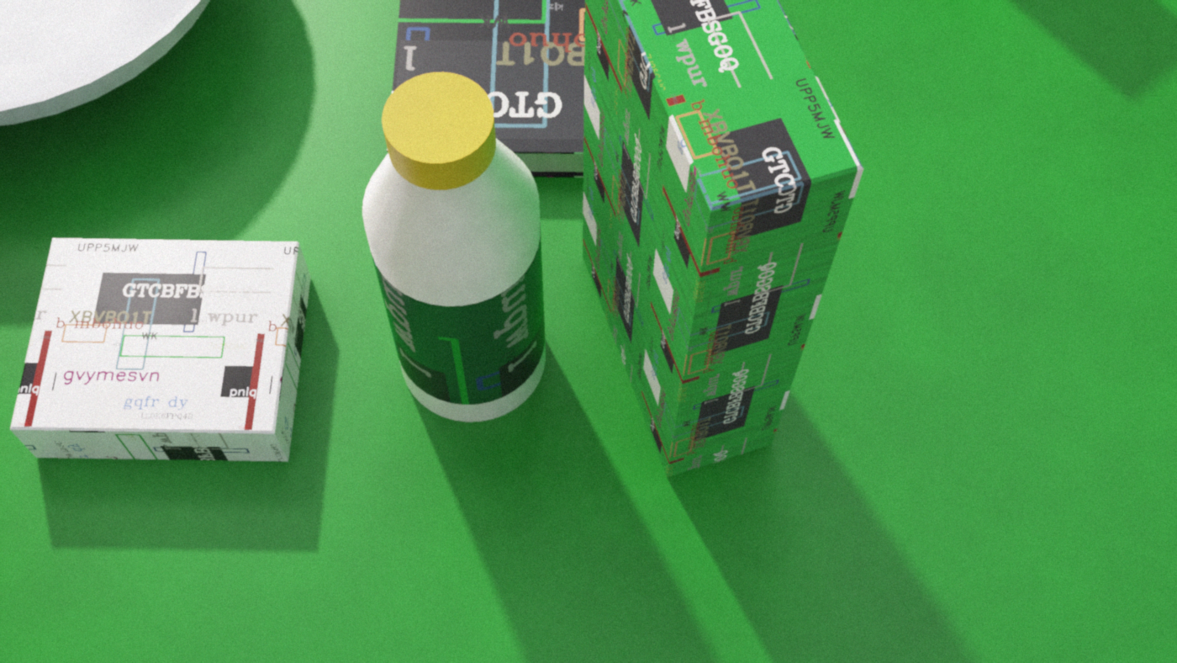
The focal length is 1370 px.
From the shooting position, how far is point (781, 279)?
1.209 feet

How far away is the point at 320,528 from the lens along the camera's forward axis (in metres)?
0.47

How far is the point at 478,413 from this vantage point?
0.48 meters

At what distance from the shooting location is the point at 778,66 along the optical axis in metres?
0.34

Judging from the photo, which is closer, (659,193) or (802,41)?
(659,193)

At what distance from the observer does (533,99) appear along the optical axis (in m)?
0.53

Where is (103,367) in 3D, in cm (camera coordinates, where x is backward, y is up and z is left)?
(-46.6, -1.2, 16.4)

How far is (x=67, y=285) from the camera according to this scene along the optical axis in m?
0.48

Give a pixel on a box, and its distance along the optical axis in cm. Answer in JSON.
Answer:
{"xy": [709, 211], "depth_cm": 32.5}

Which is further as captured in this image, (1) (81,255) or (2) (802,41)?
(2) (802,41)

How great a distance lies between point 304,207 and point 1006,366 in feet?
0.88

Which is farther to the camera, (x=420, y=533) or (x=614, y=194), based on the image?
(x=420, y=533)

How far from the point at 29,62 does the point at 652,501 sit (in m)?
0.31

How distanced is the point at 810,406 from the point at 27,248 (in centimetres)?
29.8

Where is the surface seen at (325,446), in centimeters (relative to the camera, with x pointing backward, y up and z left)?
(-48.2, -4.0, 9.2)

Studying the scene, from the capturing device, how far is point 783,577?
46.2cm

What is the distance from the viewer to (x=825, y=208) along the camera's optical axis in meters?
0.34

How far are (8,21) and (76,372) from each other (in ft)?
0.60
